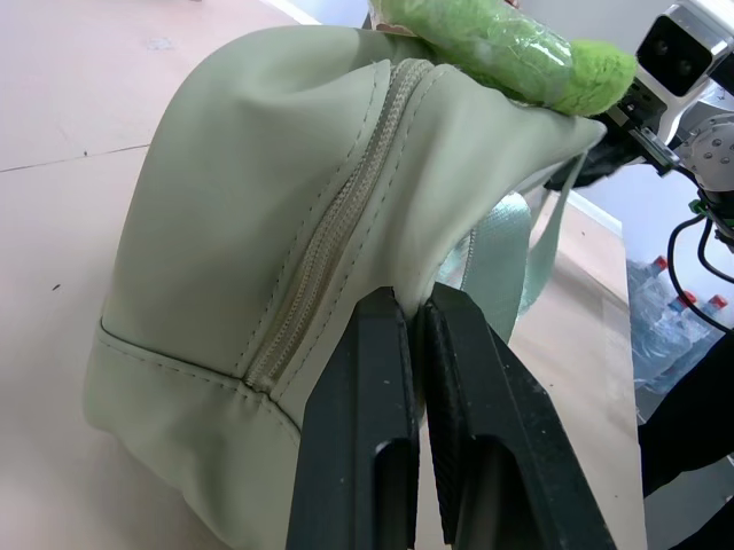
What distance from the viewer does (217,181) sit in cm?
10.9

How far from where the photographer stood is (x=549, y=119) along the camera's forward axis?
0.127m

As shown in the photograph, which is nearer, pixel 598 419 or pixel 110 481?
pixel 110 481

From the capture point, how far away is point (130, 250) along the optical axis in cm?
11.4

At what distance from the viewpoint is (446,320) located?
0.077 m

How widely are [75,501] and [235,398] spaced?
0.219ft

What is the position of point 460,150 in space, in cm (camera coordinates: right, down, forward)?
(2.1, -2.9, 10.4)

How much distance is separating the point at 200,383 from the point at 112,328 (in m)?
0.028

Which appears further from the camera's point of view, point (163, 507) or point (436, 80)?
point (163, 507)

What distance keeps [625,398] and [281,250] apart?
0.328 meters

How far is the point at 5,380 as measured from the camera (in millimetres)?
151

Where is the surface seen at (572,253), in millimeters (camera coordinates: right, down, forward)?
(234, -28, 517)

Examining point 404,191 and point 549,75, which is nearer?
point 404,191

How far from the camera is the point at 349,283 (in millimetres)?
106

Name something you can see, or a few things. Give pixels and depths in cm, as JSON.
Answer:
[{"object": "keychain", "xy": [505, 49], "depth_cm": 12.2}]

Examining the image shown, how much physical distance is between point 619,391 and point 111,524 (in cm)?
34.1

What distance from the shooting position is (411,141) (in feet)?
0.338

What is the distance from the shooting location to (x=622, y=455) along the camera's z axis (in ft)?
0.926
